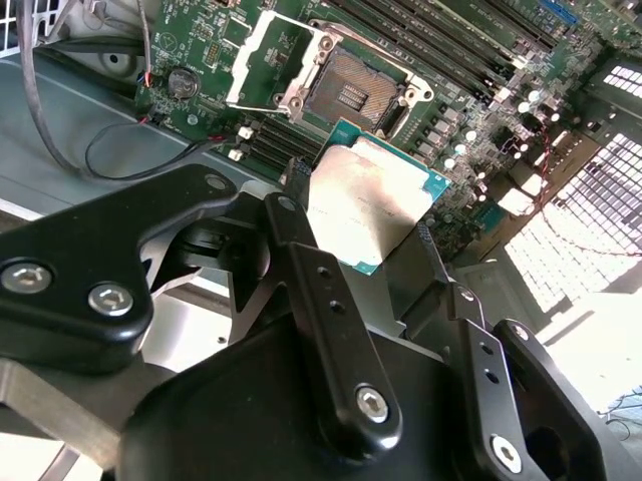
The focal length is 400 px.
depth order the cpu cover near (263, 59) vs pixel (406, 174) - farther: cpu cover near (263, 59)
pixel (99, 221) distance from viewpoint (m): 0.076
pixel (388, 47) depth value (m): 0.272
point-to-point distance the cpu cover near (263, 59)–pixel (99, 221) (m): 0.237
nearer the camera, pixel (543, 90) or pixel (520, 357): pixel (520, 357)
